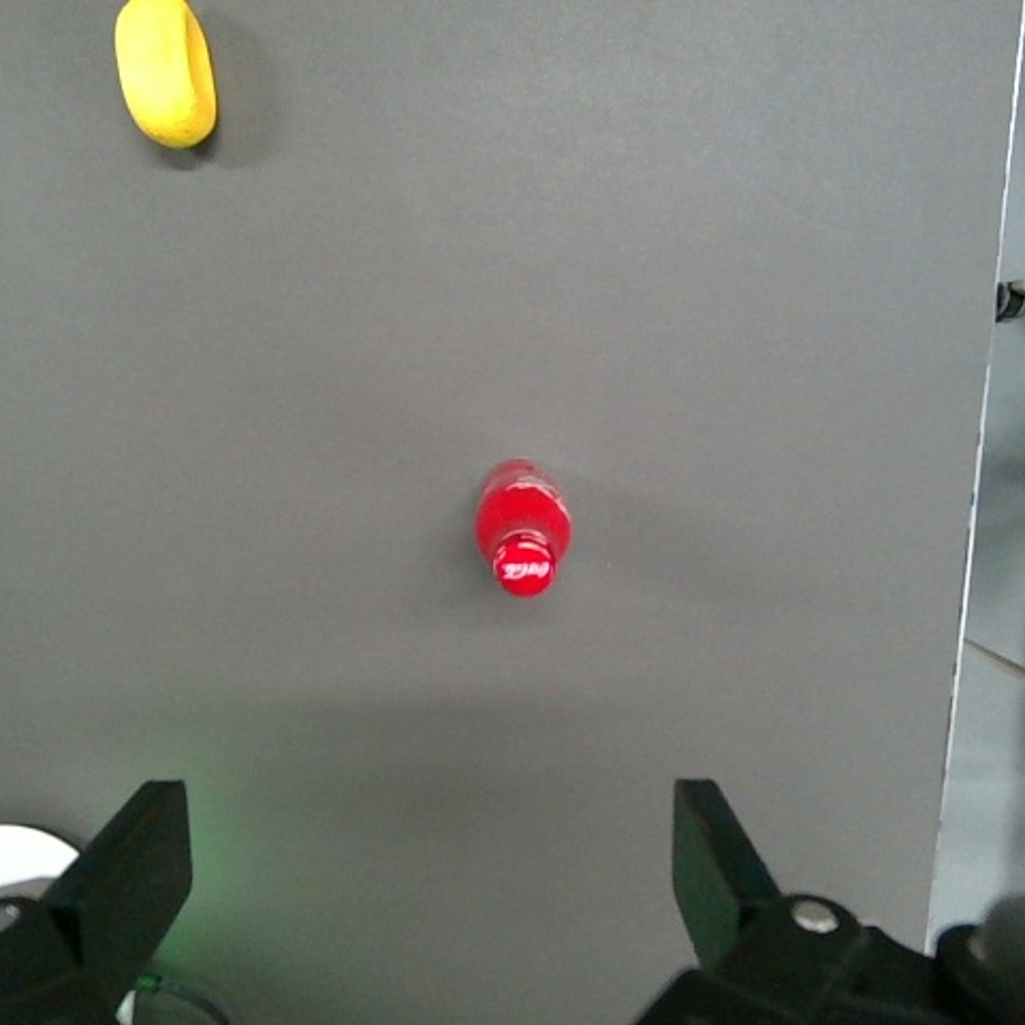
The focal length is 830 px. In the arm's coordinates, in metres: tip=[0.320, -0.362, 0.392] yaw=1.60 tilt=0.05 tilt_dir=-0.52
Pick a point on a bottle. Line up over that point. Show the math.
Bottle: pixel (522, 528)
Going straight down, the gripper lands at: (473, 519)
Gap right in the image ≈ 0.025 m
Gap up in the image ≈ 0.002 m
Image right, in the arm's axes = (cos(yaw), sin(yaw)) = (cos(1.60), sin(1.60)) = (-0.029, 1.000)
Image up, in the arm's axes = (-sin(yaw), cos(yaw)) = (-1.000, -0.029)
Move = gap right × image right + gap up × image up = 0.025 × (-0.029, 1.000) + 0.002 × (-1.000, -0.029) = (-0.003, 0.025) m
Goal = tip + move = (0.320, -0.362) + (-0.003, 0.025) = (0.317, -0.337) m
Distance to move = √((-0.003)² + 0.025²) = 0.025 m
Lined up to begin with (within 0.02 m)? 0.025 ≥ 0.02, so no
